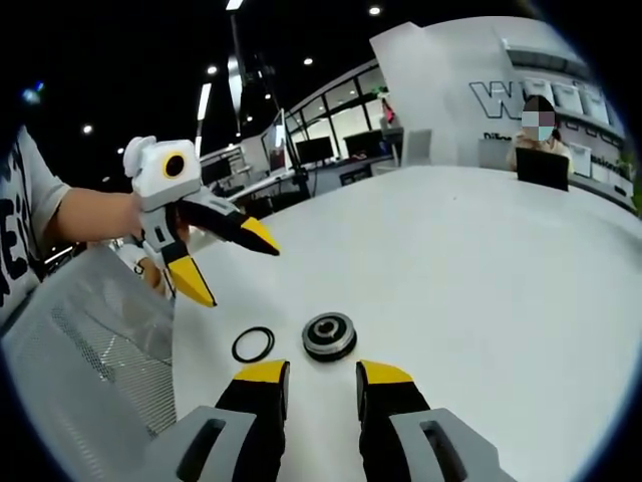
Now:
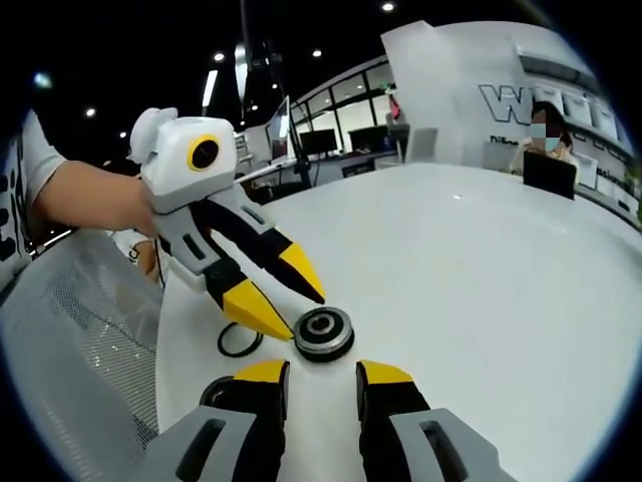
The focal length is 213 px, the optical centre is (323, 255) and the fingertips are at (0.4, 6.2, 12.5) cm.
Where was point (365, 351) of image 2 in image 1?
[367, 352]
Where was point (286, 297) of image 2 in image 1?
[293, 305]
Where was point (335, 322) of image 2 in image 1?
[339, 326]
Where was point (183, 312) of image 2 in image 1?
[195, 323]
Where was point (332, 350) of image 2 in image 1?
[337, 350]
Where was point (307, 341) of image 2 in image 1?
[314, 343]
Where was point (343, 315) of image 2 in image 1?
[346, 319]
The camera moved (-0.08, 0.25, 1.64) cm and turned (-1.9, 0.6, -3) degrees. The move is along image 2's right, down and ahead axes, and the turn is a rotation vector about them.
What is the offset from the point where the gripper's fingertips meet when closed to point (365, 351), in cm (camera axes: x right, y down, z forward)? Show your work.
Match in image 1: (367, 352)
Lens distortion: small
With the camera's turn undone = (367, 352) rotated by (1.9, -0.6, 3) degrees = (359, 345)
Shift in x = 359 − 365 = -6 px, too small to triangulate
Depth by eye ≈ 13.7 cm
Right of the camera ≈ 3.0 cm
Down from the camera ≈ 6.8 cm
Offset = (right, down, depth) − fingertips = (3.0, 6.8, 13.7) − (0.4, 6.2, 12.5) = (2.6, 0.6, 1.2) cm
If I closed now, would that point be between the fingertips? maybe
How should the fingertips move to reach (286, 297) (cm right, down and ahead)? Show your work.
Match in image 1: (293, 305)
Lens distortion: small
With the camera's turn undone = (293, 305) rotated by (1.9, -0.6, 3) degrees = (289, 296)
Shift in x = 289 − 286 = 3 px, too small to triangulate
Depth by eye ≈ 21.0 cm
Right of the camera ≈ -3.7 cm
Down from the camera ≈ 4.3 cm
Offset = (right, down, depth) − fingertips = (-3.7, 4.3, 21.0) − (0.4, 6.2, 12.5) = (-4.1, -1.9, 8.5) cm
If I closed now, would that point be between the fingertips? no
